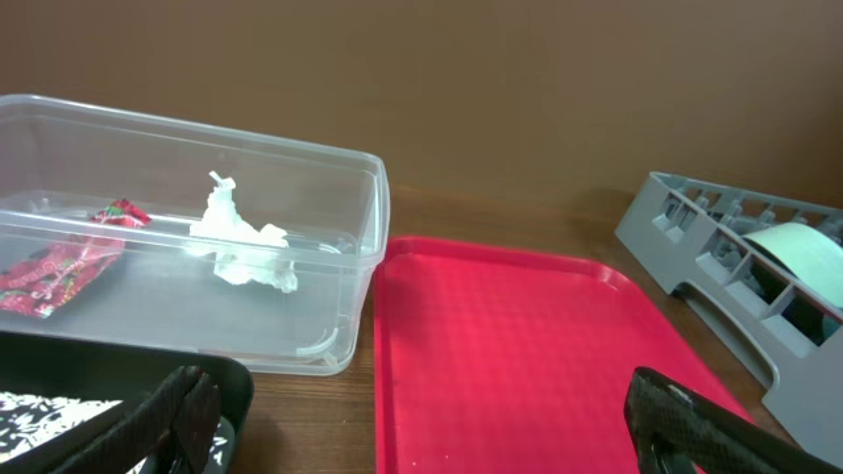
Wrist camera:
Query: What is the forward (approach-axis) distance from the jaw tips to the black tray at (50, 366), in inches? Round it.
Result: 4 inches.
Query: Operator question: is the black tray on the right of the gripper?
Result: No.
